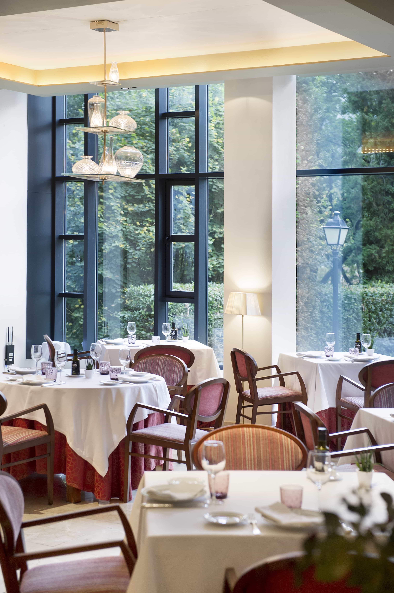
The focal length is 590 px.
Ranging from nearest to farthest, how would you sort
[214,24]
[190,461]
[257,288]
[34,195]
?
1. [190,461]
2. [214,24]
3. [257,288]
4. [34,195]

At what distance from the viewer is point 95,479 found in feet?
13.9

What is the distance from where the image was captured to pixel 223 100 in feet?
23.6

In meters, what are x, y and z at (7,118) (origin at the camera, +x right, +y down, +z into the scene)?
(-2.43, -2.28, 7.57)

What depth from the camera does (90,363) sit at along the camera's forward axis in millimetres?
4797

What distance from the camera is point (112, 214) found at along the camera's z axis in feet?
26.7

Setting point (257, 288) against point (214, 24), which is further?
point (257, 288)

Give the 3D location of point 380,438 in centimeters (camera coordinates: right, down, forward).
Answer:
(108, 84, 348)

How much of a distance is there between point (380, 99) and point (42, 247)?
4773mm

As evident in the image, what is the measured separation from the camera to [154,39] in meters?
5.65

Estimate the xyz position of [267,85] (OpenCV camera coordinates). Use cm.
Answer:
(76, -229, 644)

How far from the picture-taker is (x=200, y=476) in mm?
2365

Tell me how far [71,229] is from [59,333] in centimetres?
149

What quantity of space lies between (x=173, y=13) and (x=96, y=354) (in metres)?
2.89

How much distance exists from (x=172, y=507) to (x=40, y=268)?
21.9 ft

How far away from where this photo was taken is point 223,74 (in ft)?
20.0

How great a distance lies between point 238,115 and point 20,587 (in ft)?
18.1

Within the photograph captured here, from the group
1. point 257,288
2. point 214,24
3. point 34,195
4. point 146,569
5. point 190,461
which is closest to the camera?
point 146,569

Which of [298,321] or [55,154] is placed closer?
[298,321]

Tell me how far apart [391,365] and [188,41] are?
11.7 feet

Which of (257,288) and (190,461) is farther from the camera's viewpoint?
(257,288)

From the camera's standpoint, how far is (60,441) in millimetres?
4406

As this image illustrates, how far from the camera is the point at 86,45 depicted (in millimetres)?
5934
